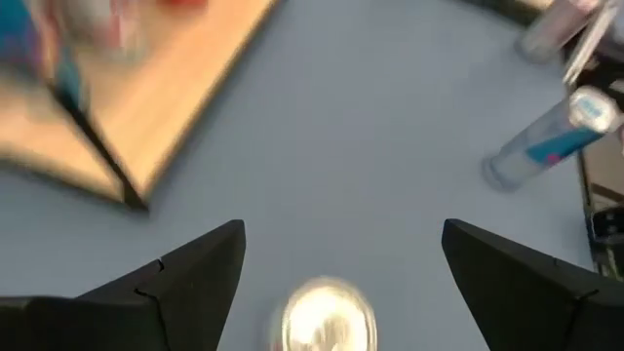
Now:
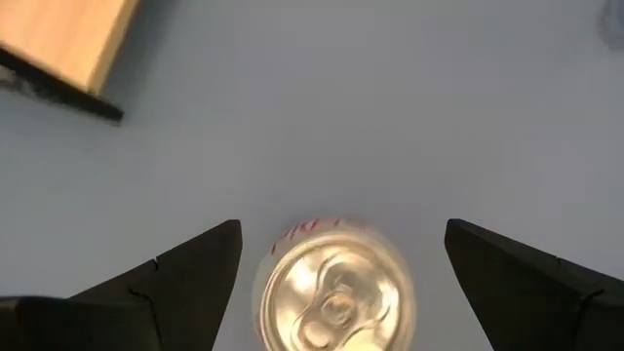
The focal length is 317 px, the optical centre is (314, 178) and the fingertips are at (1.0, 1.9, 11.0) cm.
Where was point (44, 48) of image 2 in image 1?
[125, 148]
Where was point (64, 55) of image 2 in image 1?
[135, 157]
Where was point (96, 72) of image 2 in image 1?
[150, 175]
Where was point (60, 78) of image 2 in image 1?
[126, 176]
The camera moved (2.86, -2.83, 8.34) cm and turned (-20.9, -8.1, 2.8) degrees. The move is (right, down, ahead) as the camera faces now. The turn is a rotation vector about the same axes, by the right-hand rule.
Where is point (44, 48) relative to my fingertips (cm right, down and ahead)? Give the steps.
Same point in image 1: (125, 148)
Lens distortion: small
Without the rotation = (125, 148) rotated by (20.9, 8.1, -2.8) degrees = (163, 37)
Disparity in x = 163 - 44 = 119 px
Pixels from centre = 163 - 314 = -151 px
Depth = (focal length * move right - pixels from centre * move ahead) / disparity = (317 * 2.86 - (-151) * 8.34) / 119 = (906.62 - (-1259.34)) / 119 = 2165.96 / 119 = 18.2 cm
Right of the camera ≈ -15.8 cm
Down from the camera ≈ -7.6 cm
From the fingertips = (right, down, depth) - fingertips = (-15.8, -7.6, 18.2) - (1.0, 1.9, 11.0) = (-16.8, -9.5, 7.2) cm
Between the fingers? no
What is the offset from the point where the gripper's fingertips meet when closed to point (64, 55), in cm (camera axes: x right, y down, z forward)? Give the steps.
Same point in image 1: (135, 157)
Lens distortion: small
Without the rotation = (135, 157) rotated by (20.9, 8.1, -2.8) degrees = (174, 47)
Disparity in x = 174 - 64 = 110 px
Pixels from centre = 174 - 314 = -140 px
Depth = (focal length * move right - pixels from centre * move ahead) / disparity = (317 * 2.86 - (-140) * 8.34) / 110 = (906.62 - (-1167.6)) / 110 = 2074.22 / 110 = 18.9 cm
Right of the camera ≈ -15.2 cm
Down from the camera ≈ -7.5 cm
From the fingertips = (right, down, depth) - fingertips = (-15.2, -7.5, 18.9) - (1.0, 1.9, 11.0) = (-16.2, -9.4, 7.9) cm
Between the fingers? no
